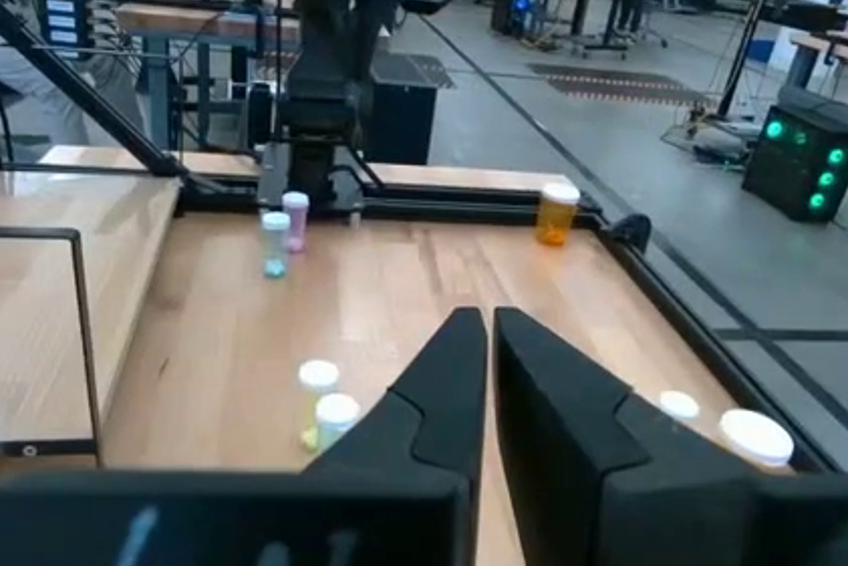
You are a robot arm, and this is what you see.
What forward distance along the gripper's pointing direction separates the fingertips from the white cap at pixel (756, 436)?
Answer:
10.3 in
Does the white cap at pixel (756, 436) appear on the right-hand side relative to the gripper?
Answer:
yes
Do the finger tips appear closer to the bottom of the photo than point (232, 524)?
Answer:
no
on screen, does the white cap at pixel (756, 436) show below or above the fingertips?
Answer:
below
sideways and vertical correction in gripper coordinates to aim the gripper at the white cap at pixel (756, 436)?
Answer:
right 8.4 in, down 8.8 in
